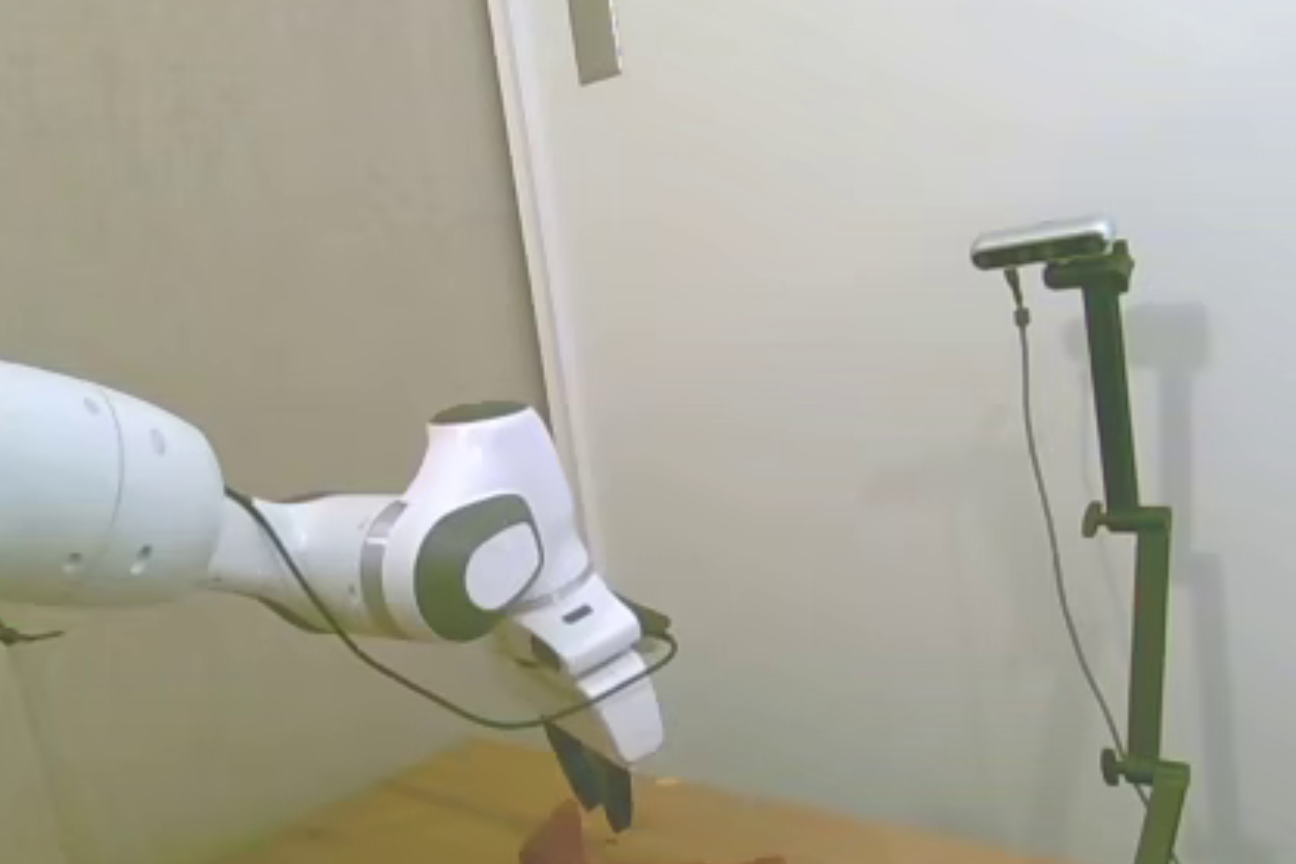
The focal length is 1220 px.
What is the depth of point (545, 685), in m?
0.902
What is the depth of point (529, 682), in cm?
92.9
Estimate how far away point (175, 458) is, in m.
0.572
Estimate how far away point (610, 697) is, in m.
0.822
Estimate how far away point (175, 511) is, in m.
0.570
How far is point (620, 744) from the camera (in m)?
0.830
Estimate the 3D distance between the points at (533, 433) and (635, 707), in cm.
19.7
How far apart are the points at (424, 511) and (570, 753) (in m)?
0.276
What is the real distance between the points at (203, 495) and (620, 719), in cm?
33.5
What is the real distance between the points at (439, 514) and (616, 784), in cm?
27.9
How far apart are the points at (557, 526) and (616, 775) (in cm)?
20.6
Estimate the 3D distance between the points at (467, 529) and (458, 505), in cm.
2.2
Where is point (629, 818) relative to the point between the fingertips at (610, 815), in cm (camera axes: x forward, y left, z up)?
-2.1, -1.5, 0.1
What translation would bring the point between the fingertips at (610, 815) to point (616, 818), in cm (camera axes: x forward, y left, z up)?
-3.0, -0.6, 0.3
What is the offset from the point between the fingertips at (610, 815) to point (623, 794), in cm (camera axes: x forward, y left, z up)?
-3.7, -1.1, 2.3
